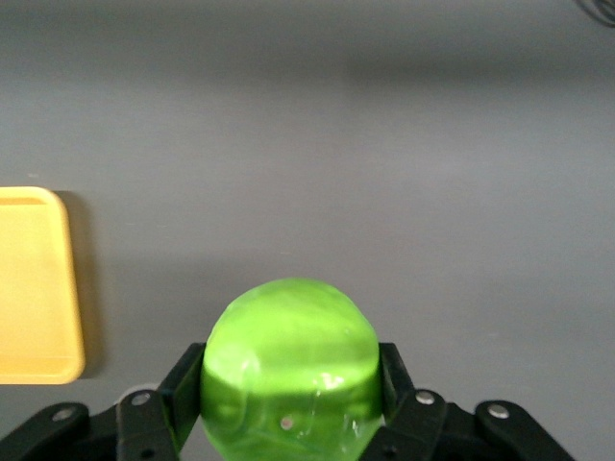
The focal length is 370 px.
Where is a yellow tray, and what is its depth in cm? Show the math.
Pixel: (41, 341)
Edge pixels: (42, 188), (42, 383)
Span in pixels = 383 - 188 = 195 px
True span ~ 26.4 cm
Depth = focal length * true span / span in pixels = 370 * 26.4 / 195 = 50.1 cm
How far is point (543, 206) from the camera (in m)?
0.46
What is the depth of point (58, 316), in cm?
50.6
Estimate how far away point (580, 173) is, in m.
0.45
